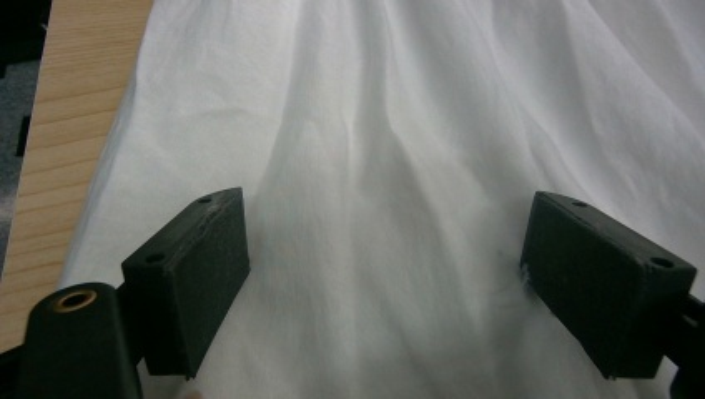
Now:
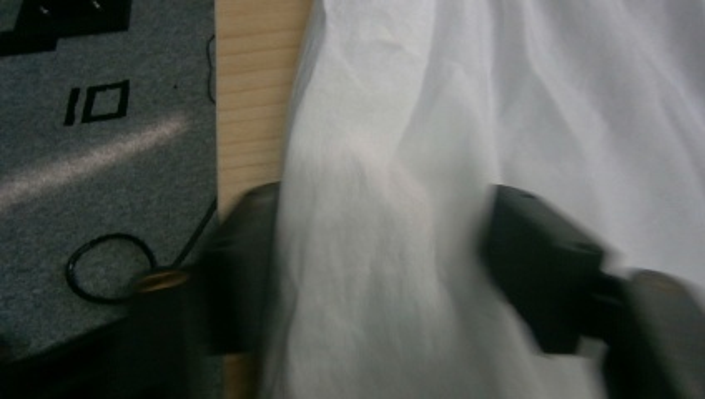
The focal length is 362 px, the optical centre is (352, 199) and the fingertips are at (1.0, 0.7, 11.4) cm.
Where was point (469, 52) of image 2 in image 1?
[326, 104]
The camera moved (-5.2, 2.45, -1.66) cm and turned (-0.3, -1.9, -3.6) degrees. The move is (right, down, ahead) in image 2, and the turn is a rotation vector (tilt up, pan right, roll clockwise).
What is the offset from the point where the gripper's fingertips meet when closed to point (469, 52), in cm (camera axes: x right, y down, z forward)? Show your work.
Match in image 1: (326, 104)
Lens distortion: small
With the camera's turn undone = (326, 104) rotated by (0.3, 1.9, 3.6) degrees = (344, 101)
Shift in x = 344 - 469 = -125 px
Pixels from centre = 344 - 352 = -8 px
Depth = (focal length * move right - pixels from centre * move ahead) / shift = (362 * (-5.2) - (-8) * (-1.66)) / (-125) = (-1882.4 - 13.28) / (-125) = -1895.68 / (-125) = 15.2 cm
Right of the camera = (x - centre x) * depth / focal length = (469 - 352) * 15.2 / 362 = 4.9 cm
Down from the camera = (y - centre y) * depth / focal length = (52 - 199) * 15.2 / 362 = -6.2 cm
From the fingertips = (right, down, depth) - fingertips = (4.9, -6.2, 15.2) - (1.0, 0.7, 11.4) = (3.9, -6.9, 3.8) cm
Between the fingers? no
